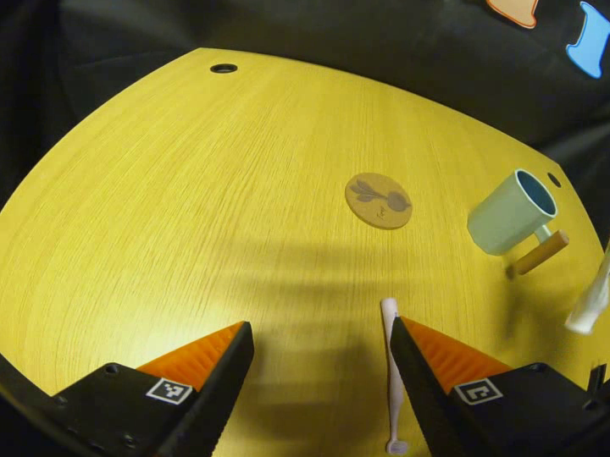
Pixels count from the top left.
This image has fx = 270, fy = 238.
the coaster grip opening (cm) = 8
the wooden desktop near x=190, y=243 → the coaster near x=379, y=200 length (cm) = 18
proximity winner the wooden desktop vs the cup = wooden desktop
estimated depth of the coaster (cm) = 27
